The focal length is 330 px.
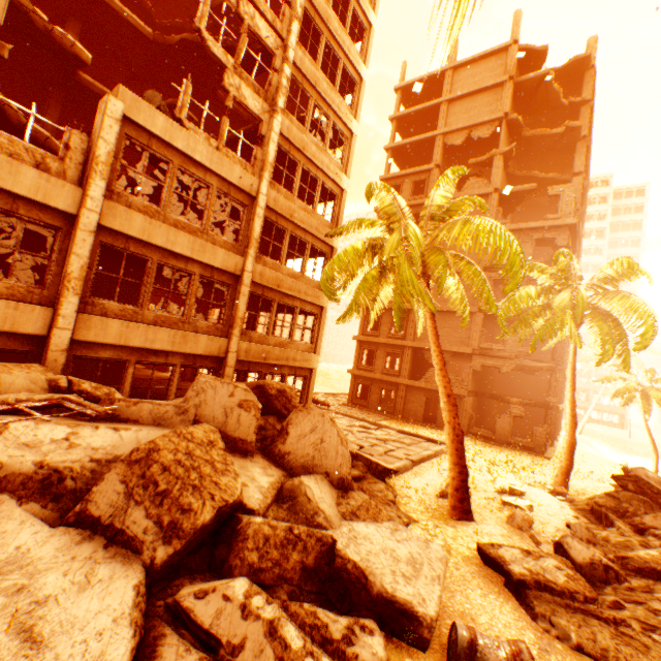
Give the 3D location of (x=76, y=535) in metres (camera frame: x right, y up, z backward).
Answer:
(-2.91, -2.36, -3.80)

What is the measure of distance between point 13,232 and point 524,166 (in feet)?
122

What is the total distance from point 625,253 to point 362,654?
247 feet

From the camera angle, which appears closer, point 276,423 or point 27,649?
point 27,649

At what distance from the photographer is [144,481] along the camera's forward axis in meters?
3.97

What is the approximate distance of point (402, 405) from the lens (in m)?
26.8

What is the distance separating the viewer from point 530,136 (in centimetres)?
2647

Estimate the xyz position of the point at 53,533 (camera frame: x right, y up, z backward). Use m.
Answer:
(-3.16, -2.31, -3.77)

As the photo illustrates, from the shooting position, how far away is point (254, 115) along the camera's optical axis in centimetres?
1216

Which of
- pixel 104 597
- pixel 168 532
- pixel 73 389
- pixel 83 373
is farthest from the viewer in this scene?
pixel 83 373

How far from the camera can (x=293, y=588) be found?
14.3 feet

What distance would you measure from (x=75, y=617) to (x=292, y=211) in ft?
43.5

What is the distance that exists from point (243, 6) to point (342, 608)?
16.7 meters

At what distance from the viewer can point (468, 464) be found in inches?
571

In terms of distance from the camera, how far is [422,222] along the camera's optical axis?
40.4 feet

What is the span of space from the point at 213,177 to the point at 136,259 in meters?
5.32

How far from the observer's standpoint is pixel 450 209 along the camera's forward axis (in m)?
13.3

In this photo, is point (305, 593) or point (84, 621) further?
point (305, 593)

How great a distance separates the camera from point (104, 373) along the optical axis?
51.2 feet

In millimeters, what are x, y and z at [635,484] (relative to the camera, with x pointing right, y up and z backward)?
(8751, -4427, -9477)

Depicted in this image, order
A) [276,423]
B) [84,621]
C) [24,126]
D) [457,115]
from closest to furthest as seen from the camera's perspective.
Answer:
[84,621] → [276,423] → [24,126] → [457,115]

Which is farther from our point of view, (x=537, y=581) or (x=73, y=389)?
(x=73, y=389)

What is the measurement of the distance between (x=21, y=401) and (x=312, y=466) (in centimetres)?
546
